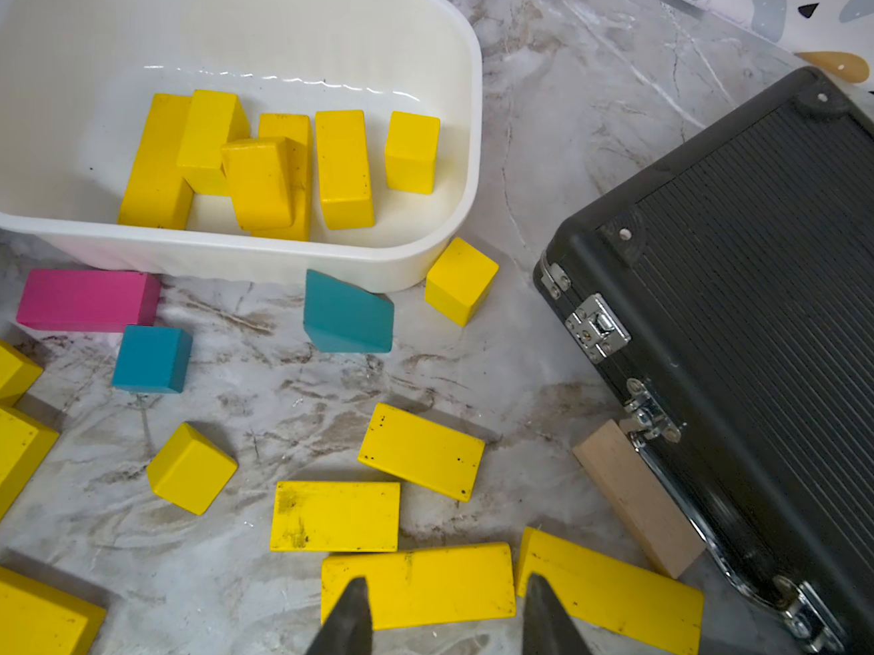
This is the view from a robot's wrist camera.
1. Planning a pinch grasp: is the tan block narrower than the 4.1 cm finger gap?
yes
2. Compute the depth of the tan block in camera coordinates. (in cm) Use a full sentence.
The range from the camera to the tan block is 23.3 cm.
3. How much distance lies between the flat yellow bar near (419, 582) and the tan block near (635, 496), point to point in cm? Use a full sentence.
Going straight from the flat yellow bar to the tan block covers 11.7 cm.
